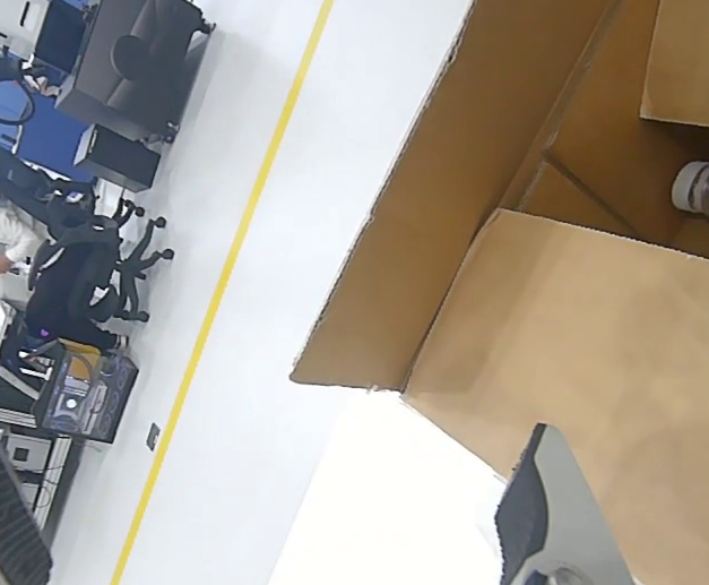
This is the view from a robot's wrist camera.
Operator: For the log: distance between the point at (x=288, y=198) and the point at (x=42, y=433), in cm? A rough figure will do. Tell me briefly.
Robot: approx 214cm
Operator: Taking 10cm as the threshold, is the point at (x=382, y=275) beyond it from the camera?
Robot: Yep.
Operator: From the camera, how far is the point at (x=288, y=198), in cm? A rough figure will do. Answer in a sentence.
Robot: It's 216cm away.
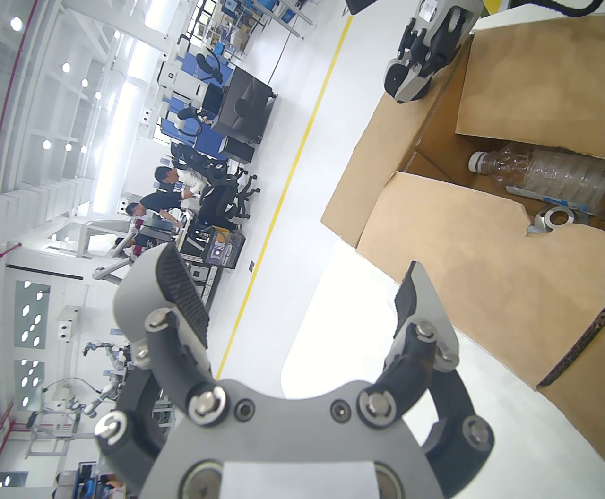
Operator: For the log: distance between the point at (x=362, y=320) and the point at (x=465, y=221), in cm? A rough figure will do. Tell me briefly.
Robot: approx 33cm
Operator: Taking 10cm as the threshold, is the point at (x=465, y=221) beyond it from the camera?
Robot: Yep.
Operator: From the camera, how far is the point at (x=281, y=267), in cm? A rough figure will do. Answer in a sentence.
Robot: It's 205cm away.
